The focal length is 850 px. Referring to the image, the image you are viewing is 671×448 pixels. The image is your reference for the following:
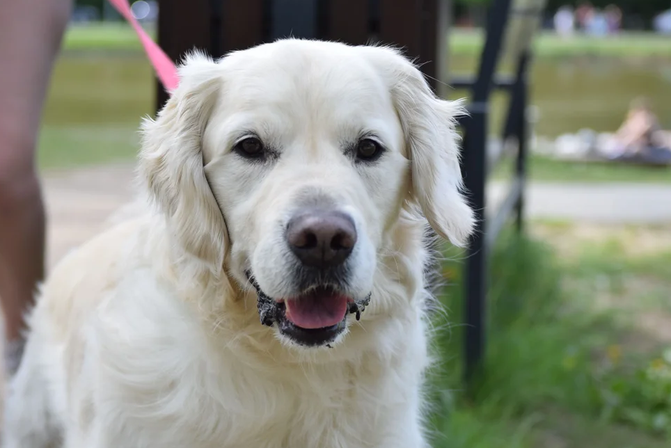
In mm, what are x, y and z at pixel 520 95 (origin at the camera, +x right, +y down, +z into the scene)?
(1357, -940, 6269)

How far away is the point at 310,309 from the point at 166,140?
586 millimetres

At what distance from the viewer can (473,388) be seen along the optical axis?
408 centimetres

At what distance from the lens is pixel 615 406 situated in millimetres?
4150

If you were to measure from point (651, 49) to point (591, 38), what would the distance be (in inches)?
378

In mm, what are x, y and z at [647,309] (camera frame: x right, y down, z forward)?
(2025, 558, 5574)

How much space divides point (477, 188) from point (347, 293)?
2.02 meters

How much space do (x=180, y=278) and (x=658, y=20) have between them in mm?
57899

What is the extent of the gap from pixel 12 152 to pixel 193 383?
115cm

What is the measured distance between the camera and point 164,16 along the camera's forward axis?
333 centimetres

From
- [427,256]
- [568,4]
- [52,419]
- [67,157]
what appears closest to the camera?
[427,256]

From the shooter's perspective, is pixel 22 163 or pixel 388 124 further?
pixel 22 163

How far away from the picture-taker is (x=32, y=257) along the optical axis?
3007 mm

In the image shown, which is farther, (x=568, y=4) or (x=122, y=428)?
(x=568, y=4)

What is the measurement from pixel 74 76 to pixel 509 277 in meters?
19.1

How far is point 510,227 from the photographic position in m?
6.44

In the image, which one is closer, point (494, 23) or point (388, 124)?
point (388, 124)

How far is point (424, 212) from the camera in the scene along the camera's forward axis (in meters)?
2.22

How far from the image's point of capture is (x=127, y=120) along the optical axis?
581 inches

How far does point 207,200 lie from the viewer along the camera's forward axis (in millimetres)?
2101

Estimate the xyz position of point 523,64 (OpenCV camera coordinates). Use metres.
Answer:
(1.38, -1.17, 6.29)

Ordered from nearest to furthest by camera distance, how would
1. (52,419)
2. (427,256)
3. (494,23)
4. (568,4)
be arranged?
1. (427,256)
2. (52,419)
3. (494,23)
4. (568,4)

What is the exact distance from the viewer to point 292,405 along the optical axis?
217cm
